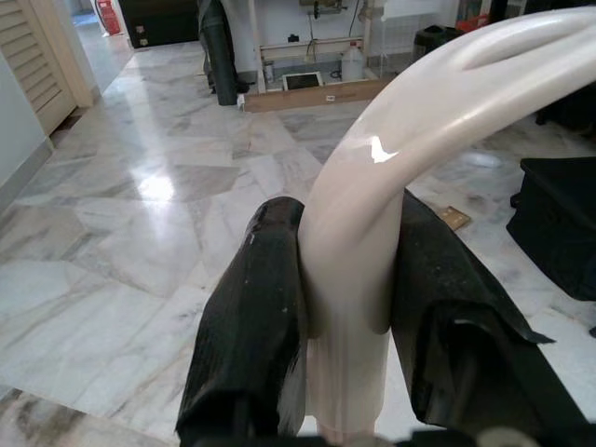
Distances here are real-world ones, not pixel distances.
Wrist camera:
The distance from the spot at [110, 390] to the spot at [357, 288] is 1.049 metres.
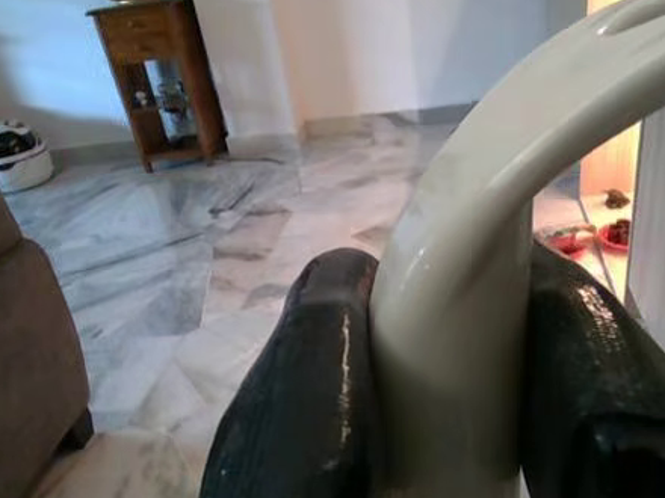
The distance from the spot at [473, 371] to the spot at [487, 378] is 0.002 metres.
